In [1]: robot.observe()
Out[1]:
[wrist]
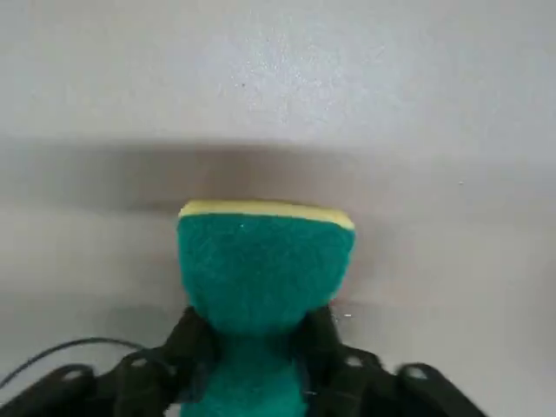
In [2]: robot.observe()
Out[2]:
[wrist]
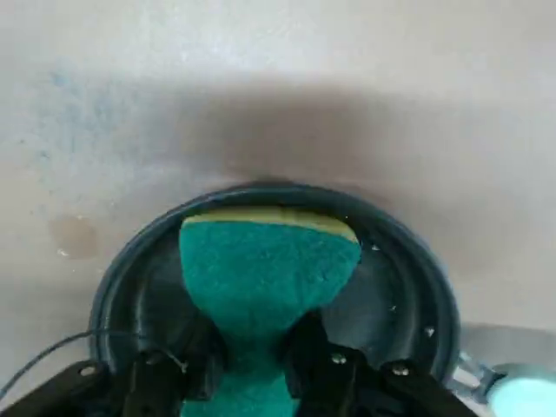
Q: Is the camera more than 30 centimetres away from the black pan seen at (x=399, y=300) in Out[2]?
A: nope
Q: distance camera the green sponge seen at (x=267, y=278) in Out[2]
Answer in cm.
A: 12.2 centimetres, roughly.
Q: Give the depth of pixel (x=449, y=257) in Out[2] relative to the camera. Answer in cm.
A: It's about 16.5 centimetres away.
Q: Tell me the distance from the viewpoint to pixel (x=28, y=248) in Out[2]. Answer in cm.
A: Pixel (x=28, y=248) in Out[2] sits about 15.7 centimetres away.
